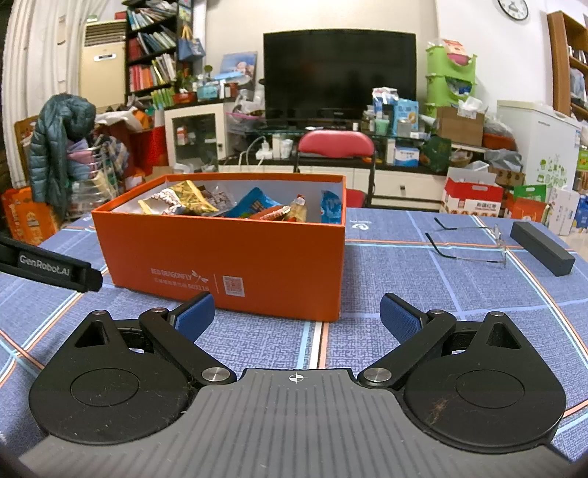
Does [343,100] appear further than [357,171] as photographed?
Yes

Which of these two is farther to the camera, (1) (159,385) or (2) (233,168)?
(2) (233,168)

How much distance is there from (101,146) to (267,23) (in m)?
1.570

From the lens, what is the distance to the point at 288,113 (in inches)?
68.52

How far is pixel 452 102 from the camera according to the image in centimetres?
148.8

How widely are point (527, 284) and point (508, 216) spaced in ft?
4.496

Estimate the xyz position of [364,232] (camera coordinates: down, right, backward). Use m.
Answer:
(0.003, 0.105, -0.438)

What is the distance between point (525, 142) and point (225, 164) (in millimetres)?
1937

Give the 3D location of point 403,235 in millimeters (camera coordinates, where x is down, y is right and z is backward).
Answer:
(8, 169, -426)

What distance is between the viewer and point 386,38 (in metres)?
1.370

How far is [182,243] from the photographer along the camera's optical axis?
24.2cm

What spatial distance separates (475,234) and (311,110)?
60.12 inches

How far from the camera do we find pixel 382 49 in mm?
1416

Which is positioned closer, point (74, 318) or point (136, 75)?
point (74, 318)

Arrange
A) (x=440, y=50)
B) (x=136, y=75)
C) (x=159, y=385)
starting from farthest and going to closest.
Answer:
(x=136, y=75) > (x=440, y=50) > (x=159, y=385)

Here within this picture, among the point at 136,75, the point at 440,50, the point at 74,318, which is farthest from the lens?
the point at 136,75

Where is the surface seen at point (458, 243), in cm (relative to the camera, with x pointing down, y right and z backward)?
(2.2, 26.0, -39.7)

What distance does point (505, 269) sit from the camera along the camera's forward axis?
1.049ft

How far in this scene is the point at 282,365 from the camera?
21.0 cm

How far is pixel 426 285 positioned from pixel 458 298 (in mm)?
43

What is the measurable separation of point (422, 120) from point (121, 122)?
1968mm

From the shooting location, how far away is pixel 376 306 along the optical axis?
275 millimetres

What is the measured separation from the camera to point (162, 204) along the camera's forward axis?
27.7 cm
